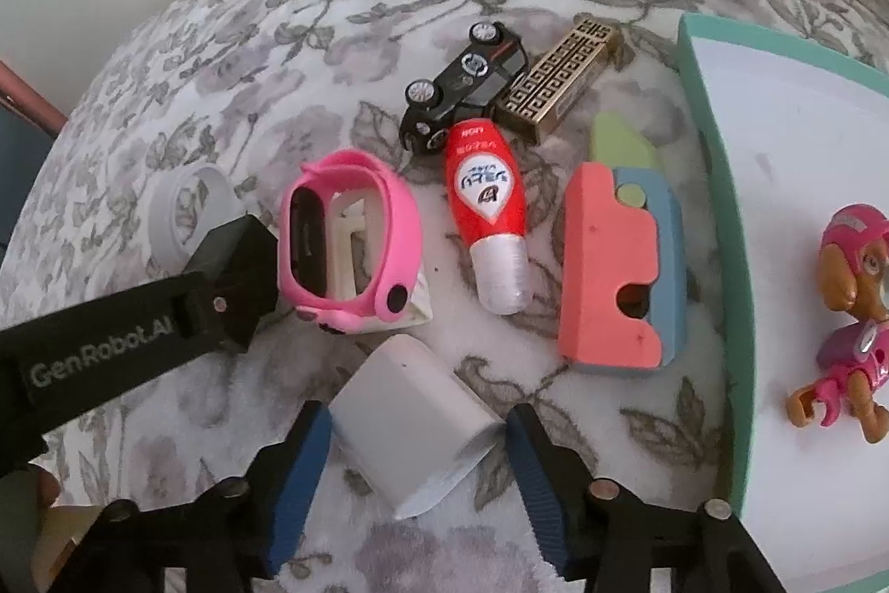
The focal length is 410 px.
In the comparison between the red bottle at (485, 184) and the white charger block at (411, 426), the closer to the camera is the white charger block.
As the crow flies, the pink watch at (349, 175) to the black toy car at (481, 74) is 7 cm.
